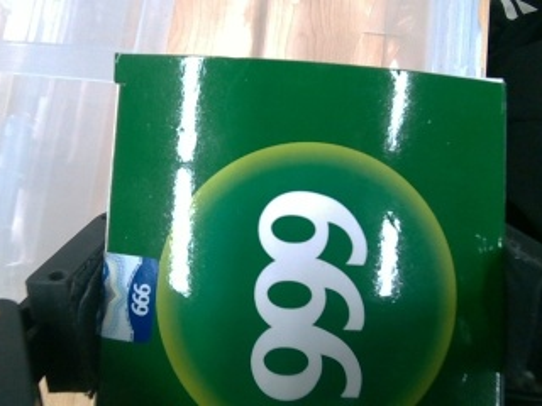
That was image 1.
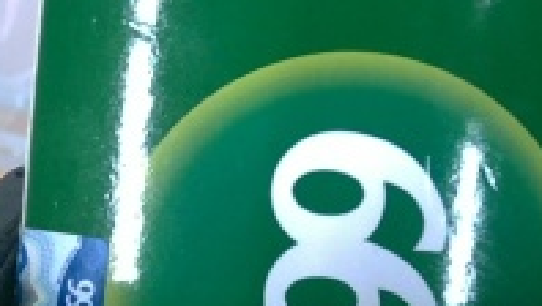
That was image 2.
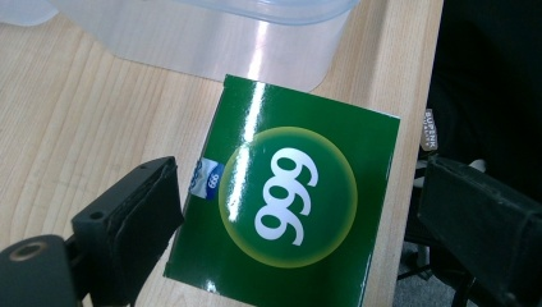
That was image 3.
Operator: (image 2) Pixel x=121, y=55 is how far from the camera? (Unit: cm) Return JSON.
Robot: {"result_cm": 7.0}
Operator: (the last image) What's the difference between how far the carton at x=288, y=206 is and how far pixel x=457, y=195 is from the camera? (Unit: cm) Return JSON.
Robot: {"result_cm": 3.1}
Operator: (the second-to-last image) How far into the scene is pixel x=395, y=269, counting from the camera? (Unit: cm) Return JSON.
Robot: {"result_cm": 6.9}
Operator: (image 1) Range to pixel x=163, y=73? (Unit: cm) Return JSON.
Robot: {"result_cm": 7.0}
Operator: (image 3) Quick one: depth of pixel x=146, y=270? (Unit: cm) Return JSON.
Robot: {"result_cm": 7.3}
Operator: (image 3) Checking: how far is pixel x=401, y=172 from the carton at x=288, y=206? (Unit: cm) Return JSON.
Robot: {"result_cm": 11.0}
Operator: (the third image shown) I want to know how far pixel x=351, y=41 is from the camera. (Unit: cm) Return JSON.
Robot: {"result_cm": 20.1}
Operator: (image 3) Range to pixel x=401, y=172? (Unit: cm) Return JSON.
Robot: {"result_cm": 18.3}
